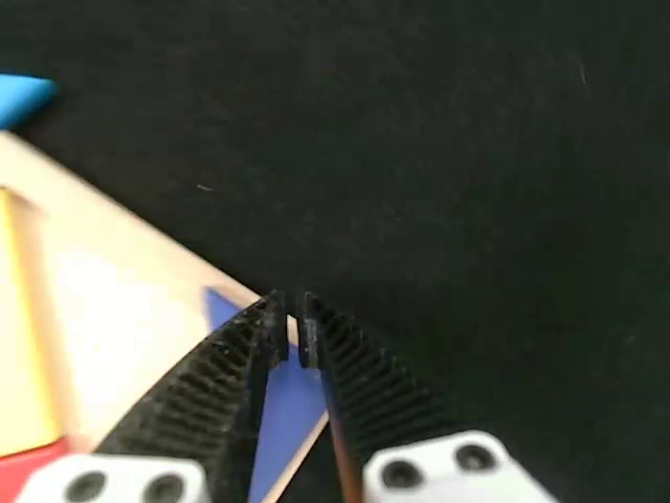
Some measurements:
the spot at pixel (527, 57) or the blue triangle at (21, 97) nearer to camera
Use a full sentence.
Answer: The nearer to the camera, of the spot at pixel (527, 57) and the blue triangle at (21, 97), is the blue triangle at (21, 97).
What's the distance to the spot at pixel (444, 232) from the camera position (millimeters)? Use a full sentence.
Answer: The camera is separated from the spot at pixel (444, 232) by 158 millimeters.
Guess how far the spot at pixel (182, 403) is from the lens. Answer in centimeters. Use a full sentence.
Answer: The estimated depth of the spot at pixel (182, 403) from the camera is 9.0 centimeters.
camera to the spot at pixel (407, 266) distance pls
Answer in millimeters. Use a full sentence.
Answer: From where the picture was taken, the spot at pixel (407, 266) is about 156 millimeters away.
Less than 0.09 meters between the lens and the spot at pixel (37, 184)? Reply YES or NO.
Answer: NO
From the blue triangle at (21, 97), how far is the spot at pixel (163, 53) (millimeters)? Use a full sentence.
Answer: Going straight from the blue triangle at (21, 97) to the spot at pixel (163, 53) covers 39 millimeters.
